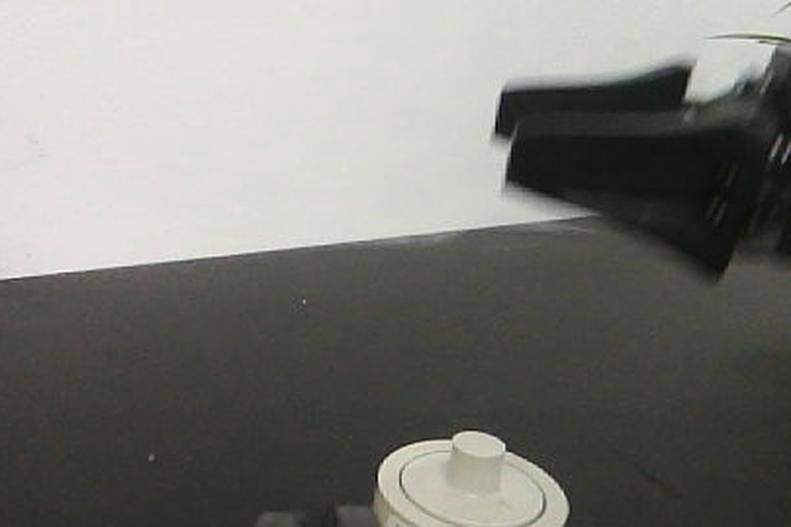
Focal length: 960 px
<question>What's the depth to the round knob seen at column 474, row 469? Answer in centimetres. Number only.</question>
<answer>39</answer>
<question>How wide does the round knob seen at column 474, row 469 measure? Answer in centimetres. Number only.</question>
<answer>2</answer>
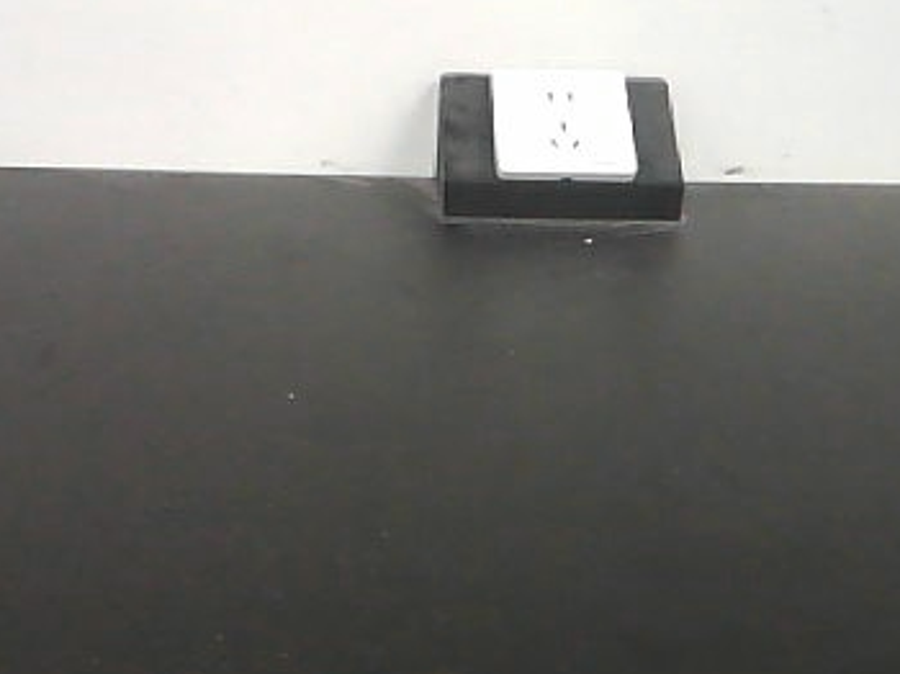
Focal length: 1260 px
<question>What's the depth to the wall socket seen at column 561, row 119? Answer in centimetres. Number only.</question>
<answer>78</answer>
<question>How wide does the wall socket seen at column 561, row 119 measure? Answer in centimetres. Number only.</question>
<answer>8</answer>
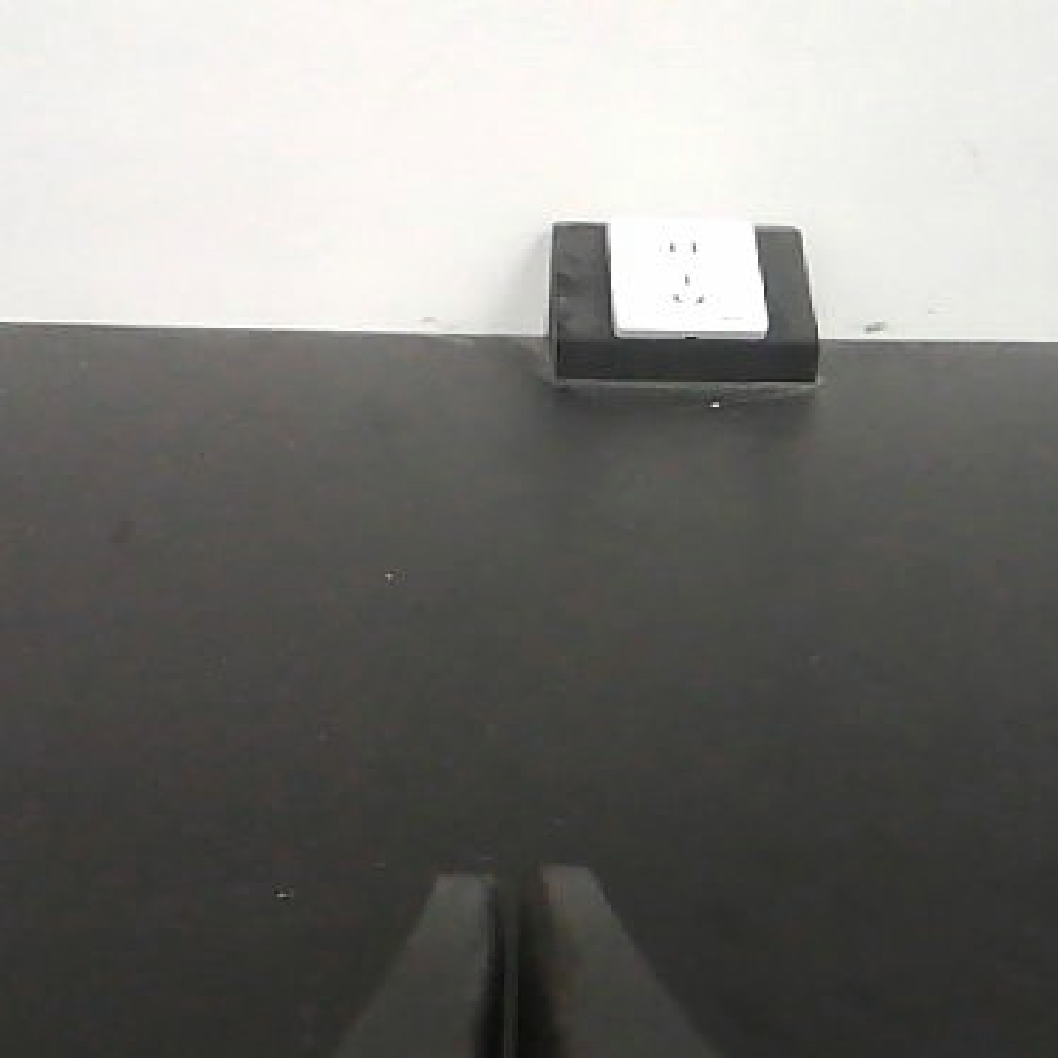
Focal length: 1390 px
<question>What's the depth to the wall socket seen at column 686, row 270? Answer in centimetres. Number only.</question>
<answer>79</answer>
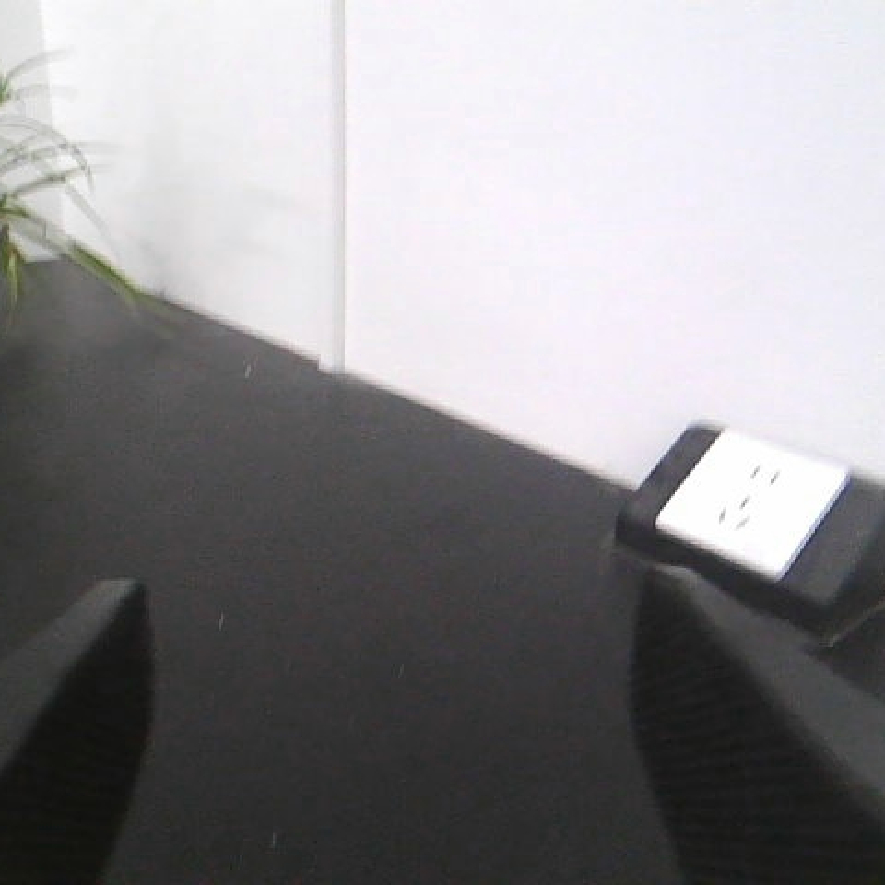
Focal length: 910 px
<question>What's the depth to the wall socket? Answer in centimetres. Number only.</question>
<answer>58</answer>
